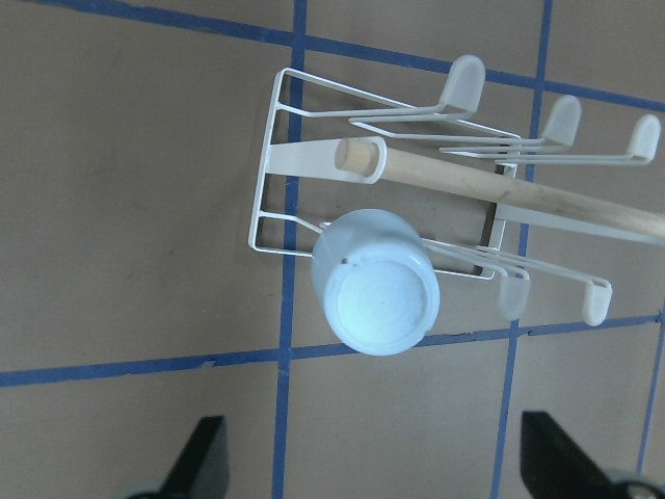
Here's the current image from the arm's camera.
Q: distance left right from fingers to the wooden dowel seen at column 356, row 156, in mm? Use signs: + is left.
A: 3
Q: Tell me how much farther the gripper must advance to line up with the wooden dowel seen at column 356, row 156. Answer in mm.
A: 45
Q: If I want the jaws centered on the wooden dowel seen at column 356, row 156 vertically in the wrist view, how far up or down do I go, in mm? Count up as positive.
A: 91
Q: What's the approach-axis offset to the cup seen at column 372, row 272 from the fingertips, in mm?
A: 75
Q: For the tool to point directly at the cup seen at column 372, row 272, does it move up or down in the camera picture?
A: up
